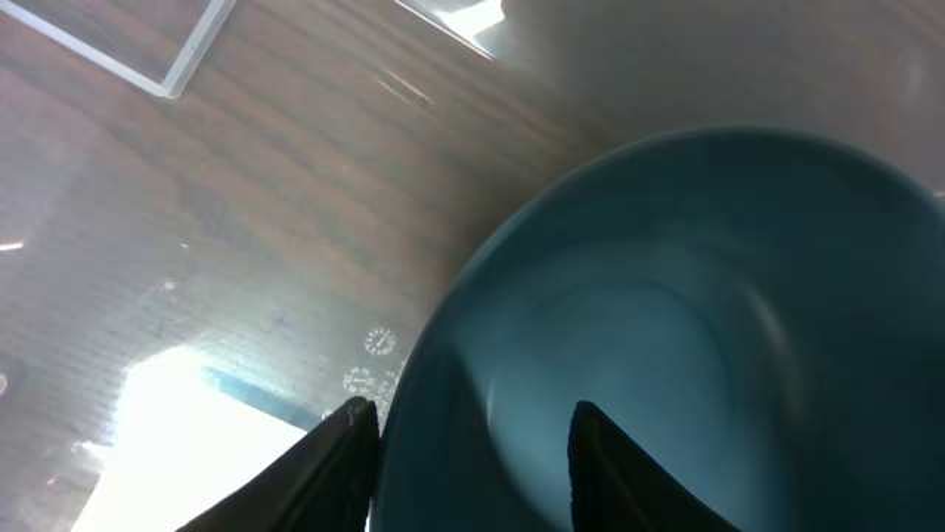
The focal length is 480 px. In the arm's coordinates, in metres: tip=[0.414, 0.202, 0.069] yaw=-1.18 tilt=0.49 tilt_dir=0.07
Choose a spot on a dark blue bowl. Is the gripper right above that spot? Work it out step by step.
Dark blue bowl: at (762, 340)
Spot straight below the gripper: (434, 370)
Error right in the image ≈ 0.108 m
Error up in the image ≈ 0.012 m
Image right, in the arm's axes = (cos(yaw), sin(yaw)) = (cos(-1.18), sin(-1.18)) = (0.381, -0.925)
Image up, in the arm's axes = (-sin(yaw), cos(yaw)) = (0.925, 0.381)
Move = error right * image right + error up * image up = 0.108 * (0.381, -0.925) + 0.012 * (0.925, 0.381) = (0.052, -0.095) m
Target = tip + move = (0.414, 0.202) + (0.052, -0.095) = (0.466, 0.107) m
Distance to move = sqrt(0.052^2 + (-0.095)^2) = 0.108 m
Lined up (within 0.02 m)? 0.108 >= 0.02, so no
